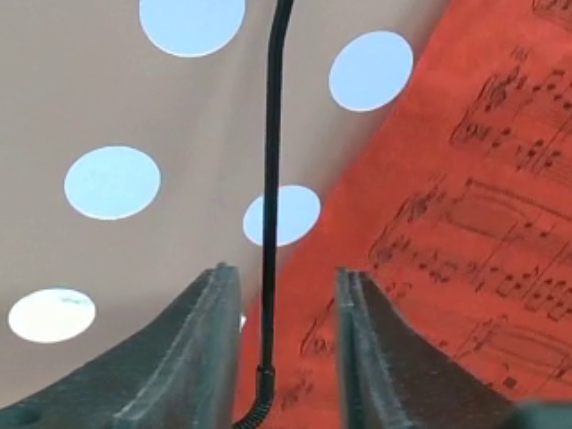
The spot at (86, 197) and the spot at (467, 231): how much farther off is the second one in millimetres? Digits only. 30
Depth of the spot at (138, 229) from the viewer in millimetres? Digits only. 164
Check whether the distance from the camera to the spot at (447, 6) exceeds 200 millimetres. no
